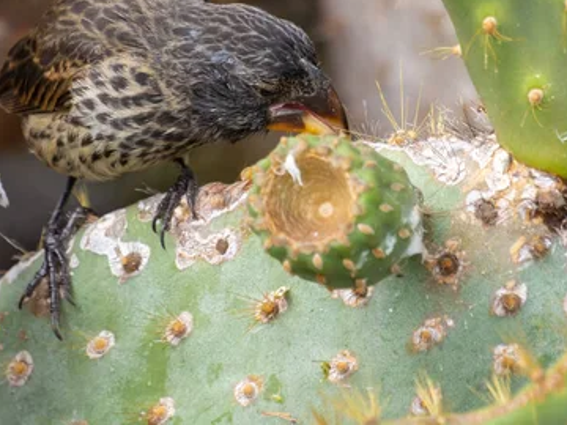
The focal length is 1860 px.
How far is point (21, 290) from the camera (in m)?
0.539
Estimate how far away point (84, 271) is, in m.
0.530
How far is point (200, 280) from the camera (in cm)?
50.9
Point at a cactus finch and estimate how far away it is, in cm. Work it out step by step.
Position in the image: (151, 90)
Edges: (25, 134), (309, 40)
Apparent span = √((309 - 25)² + (134 - 40)²) = 299 px
Real span ≈ 10.1 cm
Distance = focal length × real span / apparent span = 1860 × 10.1 / 299 = 62.8 cm
